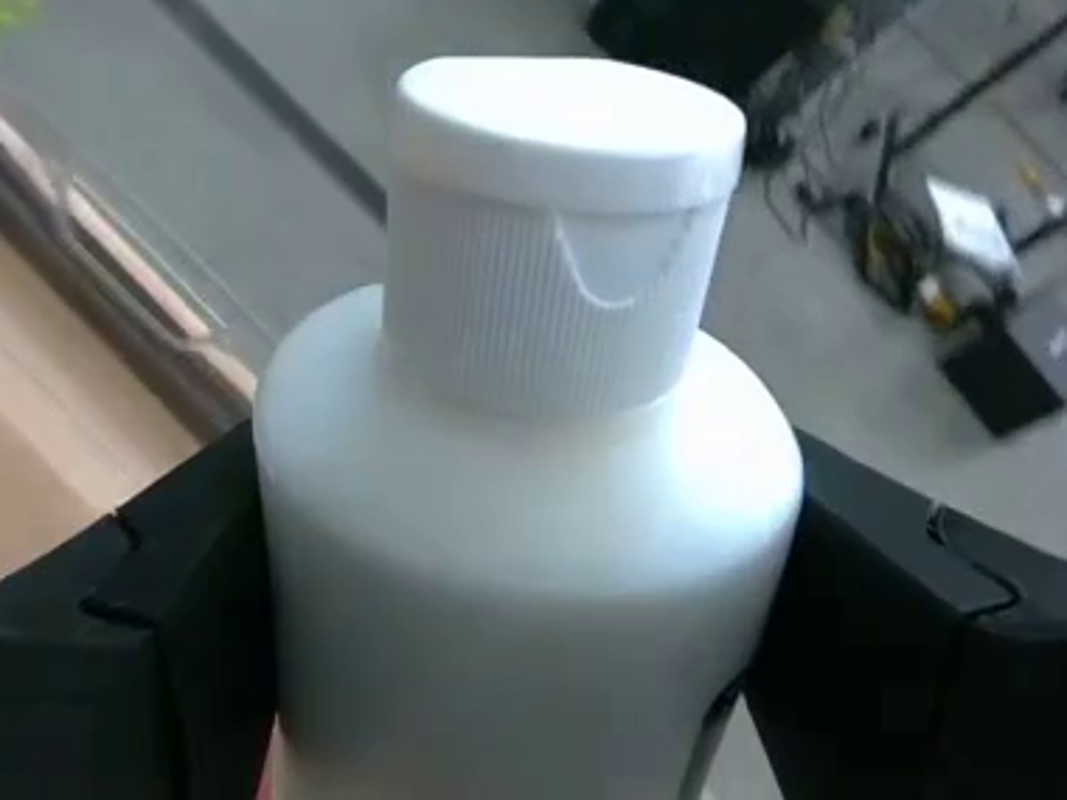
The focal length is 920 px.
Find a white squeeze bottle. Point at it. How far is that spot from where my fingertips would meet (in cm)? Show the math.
Where the fingertips would meet: pixel (518, 441), depth ≈ 10.9 cm
White squeeze bottle: pixel (523, 436), depth ≈ 7.2 cm
Forward = object depth - fingertip depth = 7.2 - 10.9 = -3.7 cm
Right of the fingertips ≈ -0.3 cm
Down from the fingertips ≈ -0.7 cm
Distance = sqrt(forward^2 + right^2 + down^2) = sqrt((-3.7)^2 + (-0.3)^2 + (-0.7)^2) = 3.8 cm
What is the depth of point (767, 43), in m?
2.23
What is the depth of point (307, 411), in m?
0.08
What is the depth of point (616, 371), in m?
0.07
